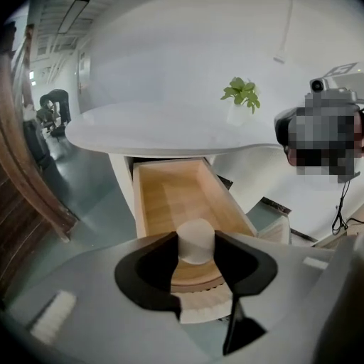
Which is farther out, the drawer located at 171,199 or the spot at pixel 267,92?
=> The spot at pixel 267,92
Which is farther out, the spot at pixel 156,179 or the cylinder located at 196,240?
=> The spot at pixel 156,179
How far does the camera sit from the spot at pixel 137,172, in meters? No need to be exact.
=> ~0.27 meters
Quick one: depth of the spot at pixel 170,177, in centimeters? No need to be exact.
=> ~36 centimeters
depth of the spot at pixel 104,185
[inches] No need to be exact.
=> ~45 inches
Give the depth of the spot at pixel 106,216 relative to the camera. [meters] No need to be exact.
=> ~0.92 meters
